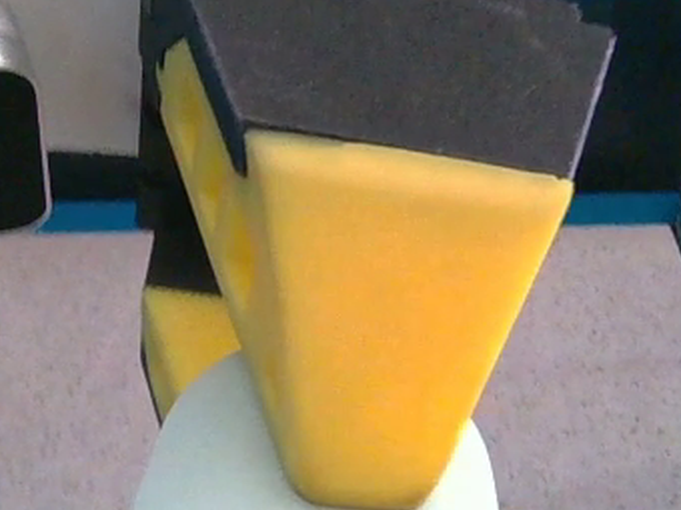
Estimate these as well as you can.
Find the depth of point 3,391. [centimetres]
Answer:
I'd say 57.1 centimetres.
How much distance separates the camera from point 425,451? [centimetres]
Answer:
Roughly 7.8 centimetres.
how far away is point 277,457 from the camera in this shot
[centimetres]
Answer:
I'd estimate 8.1 centimetres.
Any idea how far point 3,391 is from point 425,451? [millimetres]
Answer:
Roughly 565 millimetres in a straight line.
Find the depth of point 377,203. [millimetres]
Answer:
It's about 75 millimetres away.
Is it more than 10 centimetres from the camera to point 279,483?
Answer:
no
